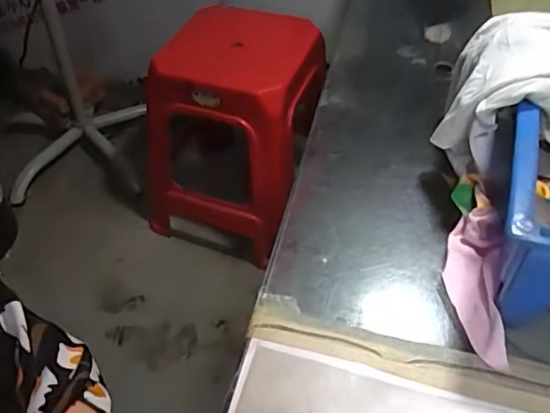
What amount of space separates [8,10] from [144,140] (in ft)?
2.946

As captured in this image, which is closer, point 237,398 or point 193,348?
point 237,398

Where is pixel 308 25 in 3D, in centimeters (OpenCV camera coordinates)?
(7.1, -39.8, 114.5)

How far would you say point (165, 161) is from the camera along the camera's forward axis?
1594mm

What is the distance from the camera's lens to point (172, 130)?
1553 millimetres

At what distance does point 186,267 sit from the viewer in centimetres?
131.5

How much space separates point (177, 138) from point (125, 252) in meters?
0.415

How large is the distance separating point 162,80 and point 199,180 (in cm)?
67.5

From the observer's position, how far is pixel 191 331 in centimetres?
119.1

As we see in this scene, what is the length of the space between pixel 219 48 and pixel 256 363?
100.8cm

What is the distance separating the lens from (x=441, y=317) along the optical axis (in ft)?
1.126

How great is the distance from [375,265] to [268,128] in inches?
29.50

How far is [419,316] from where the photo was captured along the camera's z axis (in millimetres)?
342

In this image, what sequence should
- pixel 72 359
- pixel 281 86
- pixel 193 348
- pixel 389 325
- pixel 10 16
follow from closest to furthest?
pixel 72 359
pixel 389 325
pixel 281 86
pixel 193 348
pixel 10 16

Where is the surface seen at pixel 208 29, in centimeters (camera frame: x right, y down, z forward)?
(-15.3, -40.7, 118.0)

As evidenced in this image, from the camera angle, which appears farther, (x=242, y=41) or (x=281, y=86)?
(x=242, y=41)

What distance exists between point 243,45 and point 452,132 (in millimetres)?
865

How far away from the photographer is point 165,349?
117.3 cm

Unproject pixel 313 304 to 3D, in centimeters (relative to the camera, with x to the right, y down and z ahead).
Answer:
(2.5, 6.5, 35.1)

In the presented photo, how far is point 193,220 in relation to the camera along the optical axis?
136.0 cm

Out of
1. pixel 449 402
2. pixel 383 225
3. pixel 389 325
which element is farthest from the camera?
pixel 383 225

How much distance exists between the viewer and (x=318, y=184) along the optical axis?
1.408 feet

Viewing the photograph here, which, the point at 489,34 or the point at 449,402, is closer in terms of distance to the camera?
the point at 449,402
